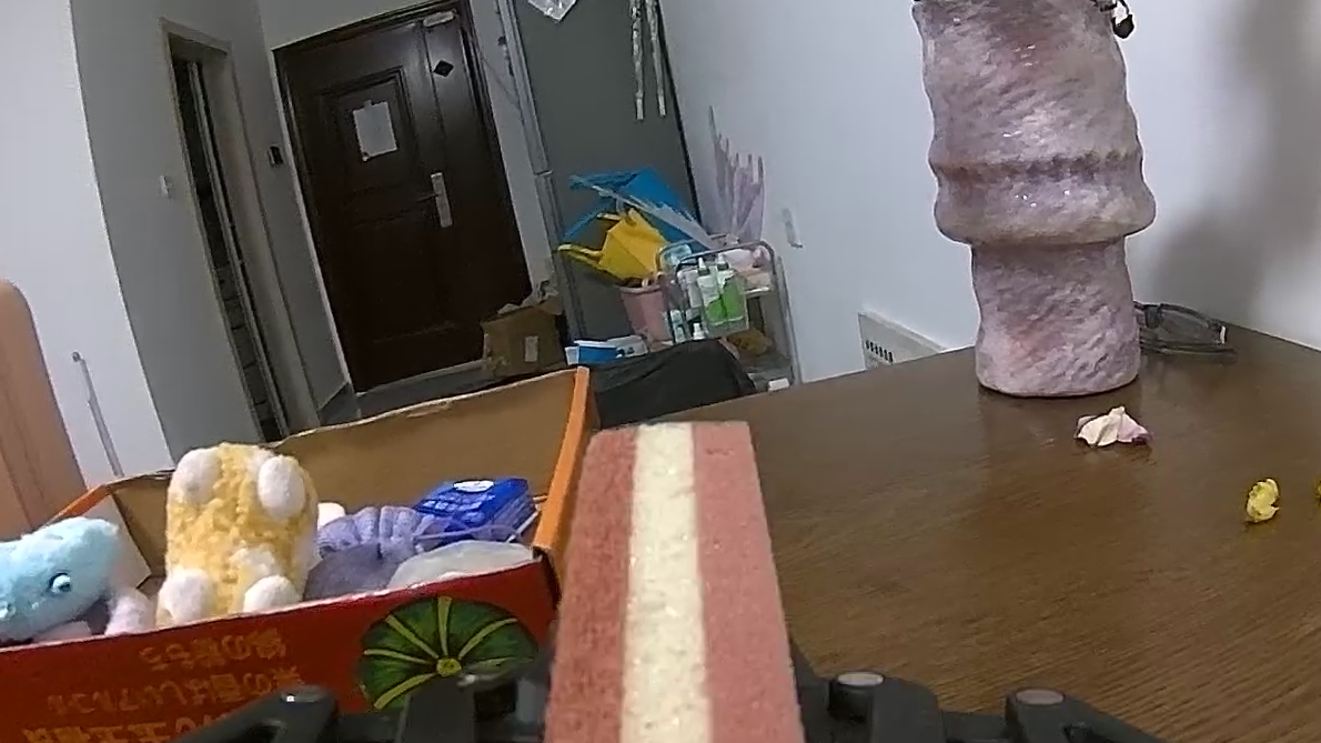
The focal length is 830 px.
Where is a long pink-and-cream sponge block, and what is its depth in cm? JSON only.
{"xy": [675, 632], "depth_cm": 10.2}
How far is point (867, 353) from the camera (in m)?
1.46
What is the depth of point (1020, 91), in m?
0.39
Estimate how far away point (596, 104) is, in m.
2.78
